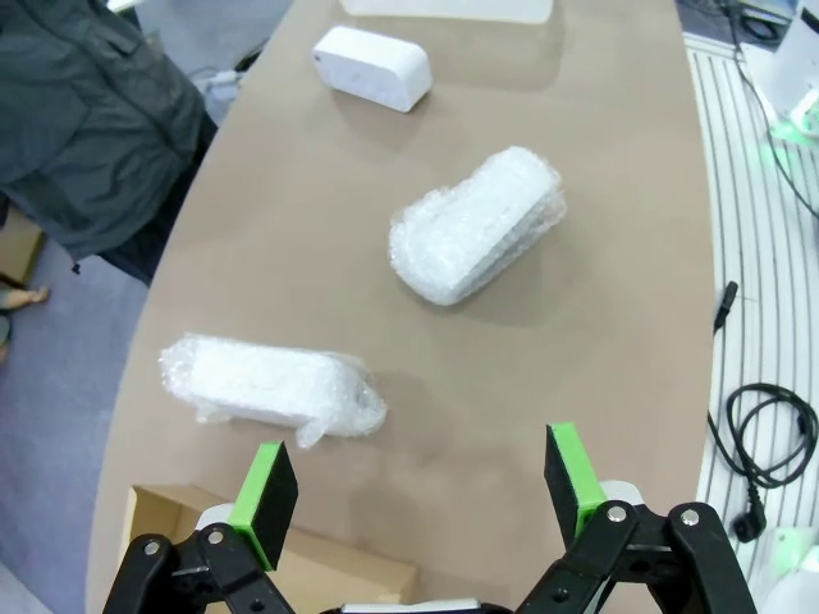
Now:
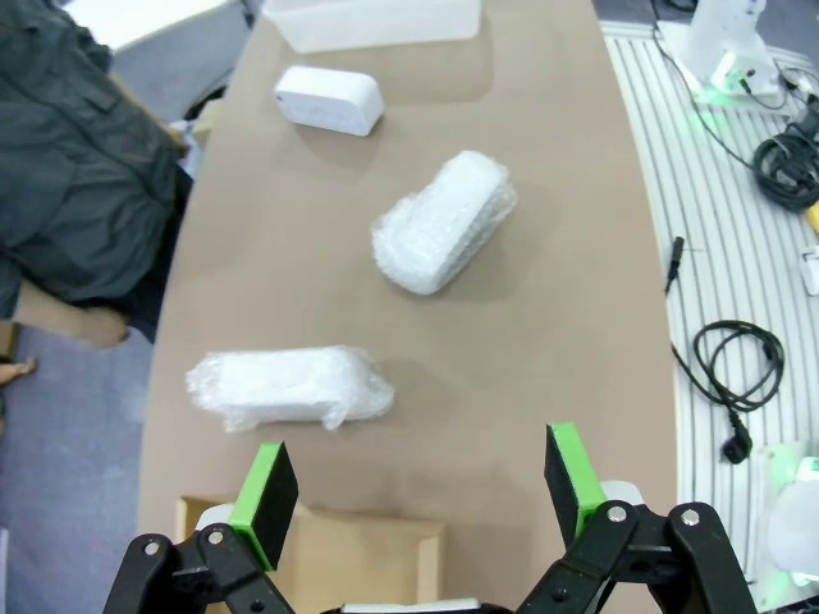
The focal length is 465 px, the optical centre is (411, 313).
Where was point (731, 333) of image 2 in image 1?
[768, 398]
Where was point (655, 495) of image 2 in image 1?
hidden
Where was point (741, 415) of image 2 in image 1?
[761, 490]
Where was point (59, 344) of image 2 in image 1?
[74, 279]
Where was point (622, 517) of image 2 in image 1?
on the gripper
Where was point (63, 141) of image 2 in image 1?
[79, 80]
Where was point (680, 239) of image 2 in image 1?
[733, 284]
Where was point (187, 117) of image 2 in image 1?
[237, 68]
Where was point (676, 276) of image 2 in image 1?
[722, 325]
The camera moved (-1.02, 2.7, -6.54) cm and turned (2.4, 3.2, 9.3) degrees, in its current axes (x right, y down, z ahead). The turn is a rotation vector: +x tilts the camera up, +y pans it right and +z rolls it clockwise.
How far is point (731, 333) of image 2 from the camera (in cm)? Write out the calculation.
In image 1: (768, 398)
Lens distortion: too large to triangulate
Depth by eye ≈ 54.2 cm
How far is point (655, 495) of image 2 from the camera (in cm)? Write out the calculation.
In image 1: hidden, so can't triangulate
Depth by eye ≈ 38.8 cm
